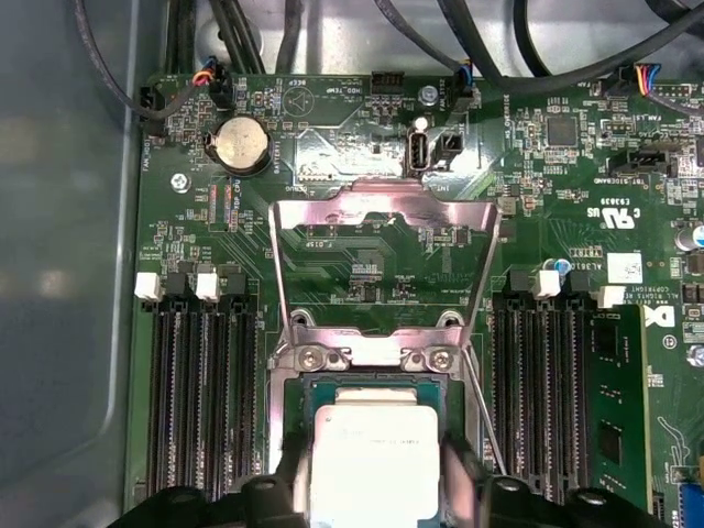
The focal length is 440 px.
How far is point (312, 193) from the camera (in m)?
0.17
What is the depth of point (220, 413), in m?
0.16
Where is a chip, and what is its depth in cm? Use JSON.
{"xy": [561, 127], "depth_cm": 16.7}
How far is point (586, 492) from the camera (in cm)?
10.3
